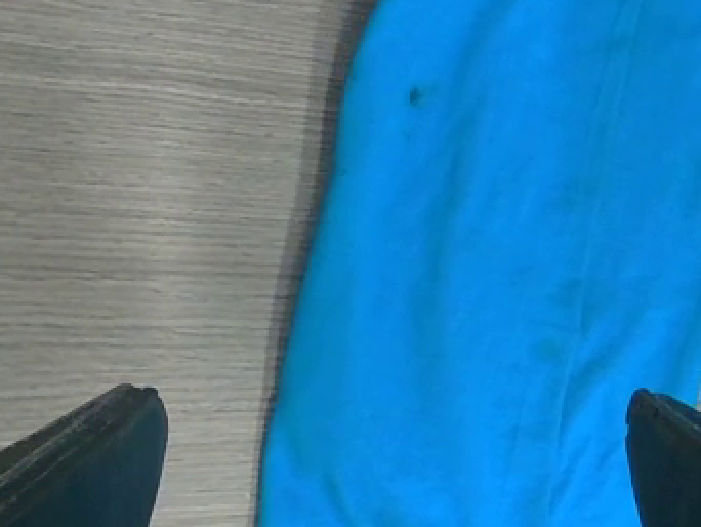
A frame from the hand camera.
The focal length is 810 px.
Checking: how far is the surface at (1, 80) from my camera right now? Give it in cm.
26.0

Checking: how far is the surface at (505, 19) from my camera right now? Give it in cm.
30.9

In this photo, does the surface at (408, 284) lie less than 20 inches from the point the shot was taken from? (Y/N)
Y.

